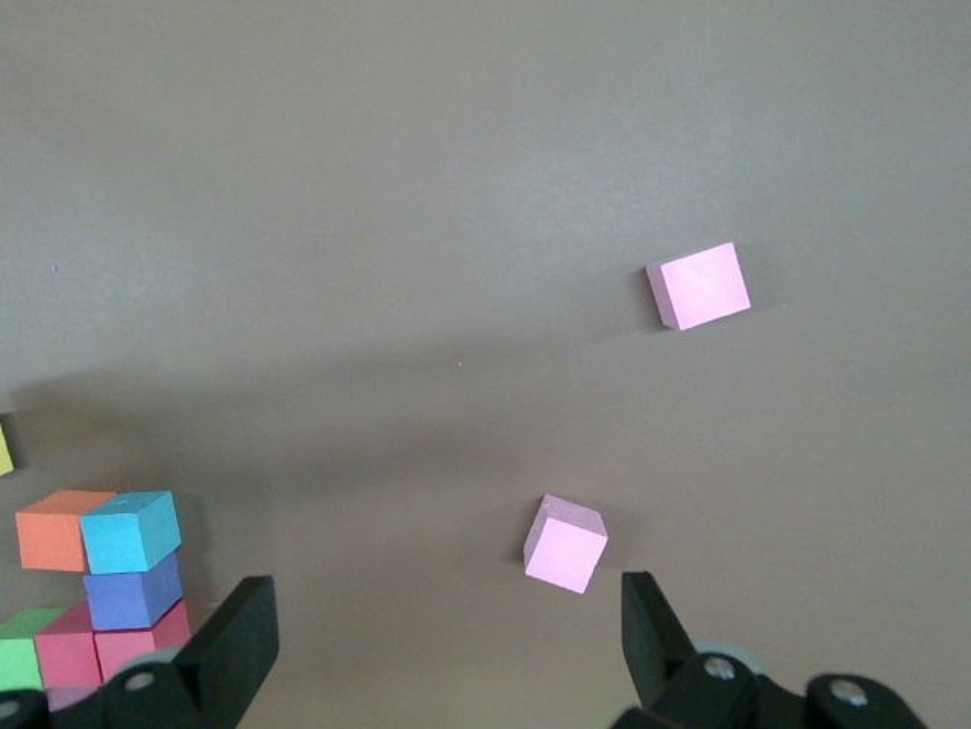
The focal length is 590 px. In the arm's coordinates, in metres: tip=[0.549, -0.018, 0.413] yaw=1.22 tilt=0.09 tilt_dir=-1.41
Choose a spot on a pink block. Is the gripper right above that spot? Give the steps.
Pink block: pixel (700, 287)
Going straight down, the gripper lands at: (505, 360)
Gap right in the picture ≈ 0.167 m
Gap up in the picture ≈ 0.070 m
Picture right, in the arm's axes = (cos(yaw), sin(yaw)) = (cos(1.22), sin(1.22)) = (0.344, 0.939)
Picture up, in the arm's axes = (-sin(yaw), cos(yaw)) = (-0.939, 0.344)
Move = gap right × picture right + gap up × picture up = 0.167 × (0.344, 0.939) + 0.070 × (-0.939, 0.344) = (-0.008, 0.181) m
Goal = tip + move = (0.549, -0.018) + (-0.008, 0.181) = (0.541, 0.163) m
Distance to move = √((-0.008)² + 0.181²) = 0.181 m
Lined up (within 0.02 m)? 0.181 ≥ 0.02, so no
